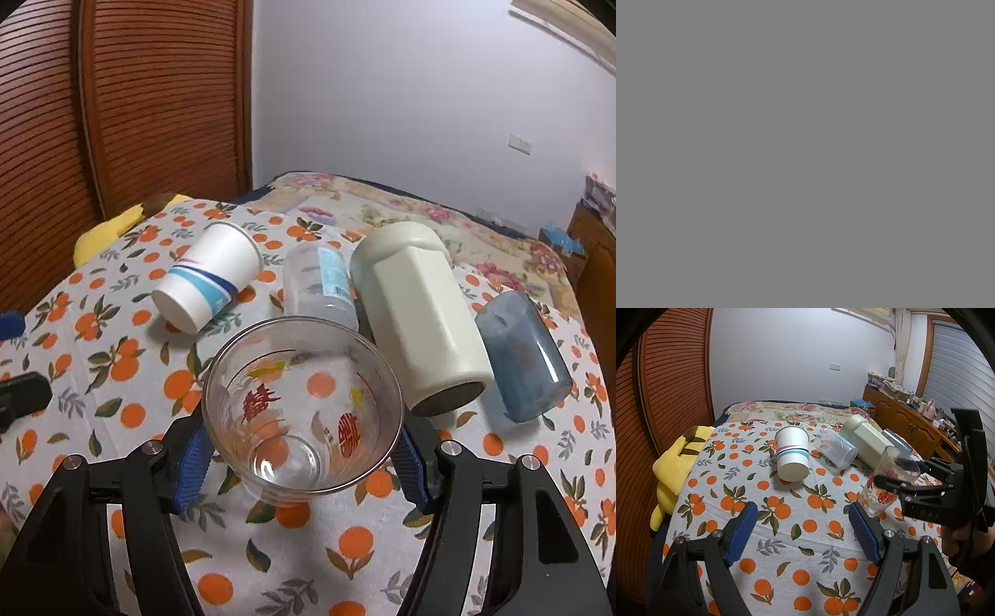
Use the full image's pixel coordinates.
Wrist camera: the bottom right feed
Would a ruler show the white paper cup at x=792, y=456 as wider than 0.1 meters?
No.
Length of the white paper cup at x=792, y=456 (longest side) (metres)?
close to 0.106 meters
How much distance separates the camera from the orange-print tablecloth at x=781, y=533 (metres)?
Close to 0.180 meters.
